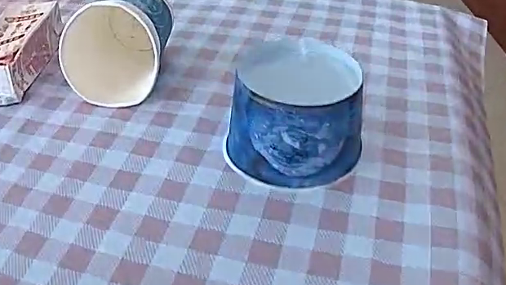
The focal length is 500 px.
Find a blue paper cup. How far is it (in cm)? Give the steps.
Location: (297, 104)
Endpoints: (231, 112), (361, 114)
Apparent size = sqrt((361 - 231)**2 + (114 - 112)**2) = 130 px
True size ~ 6.9 cm
Distance from the camera = focal length * true size / apparent size = 500 * 6.9 / 130 = 26.5 cm
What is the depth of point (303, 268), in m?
0.23
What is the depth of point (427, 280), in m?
0.22
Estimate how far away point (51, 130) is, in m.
0.32
